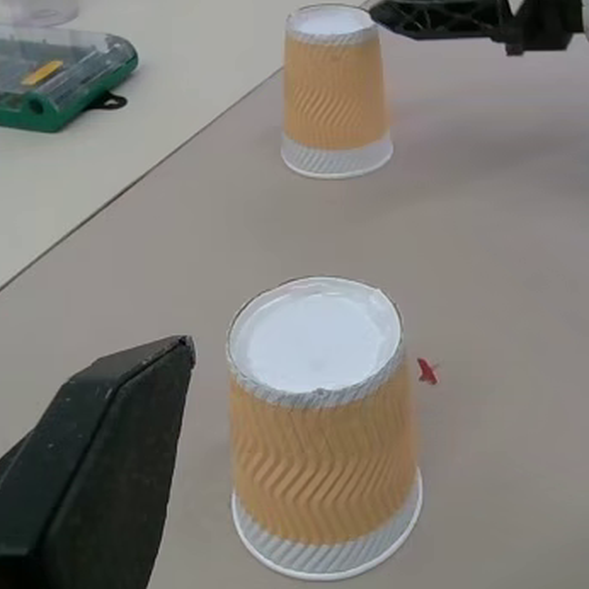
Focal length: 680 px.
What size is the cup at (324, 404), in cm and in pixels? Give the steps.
Actual span ~ 10.0 cm
Endpoints: (320, 277), (330, 579)
Span in pixels = sqrt((330 - 320)**2 + (579 - 277)**2) = 302 px
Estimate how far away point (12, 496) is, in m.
0.062
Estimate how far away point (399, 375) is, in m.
0.192
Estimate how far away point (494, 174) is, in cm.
40.0
